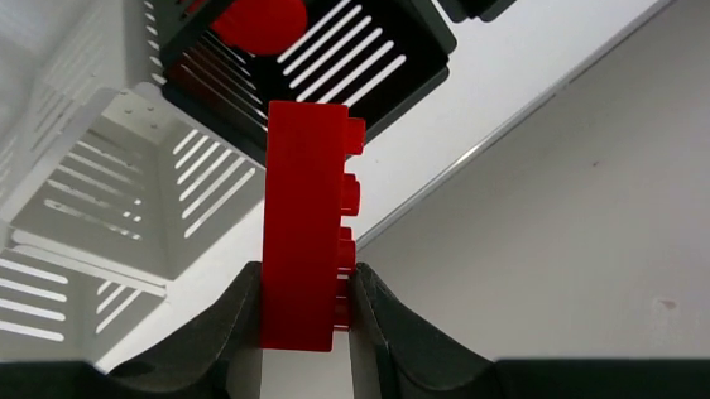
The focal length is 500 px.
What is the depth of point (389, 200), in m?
0.401
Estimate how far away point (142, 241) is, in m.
0.233
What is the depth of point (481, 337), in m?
0.390
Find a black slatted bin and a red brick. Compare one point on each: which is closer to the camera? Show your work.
Black slatted bin: pixel (413, 34), depth ≈ 19.9 cm
Red brick: pixel (303, 226), depth ≈ 13.1 cm
Compare the depths: 13.1 < 19.9
Closer: red brick
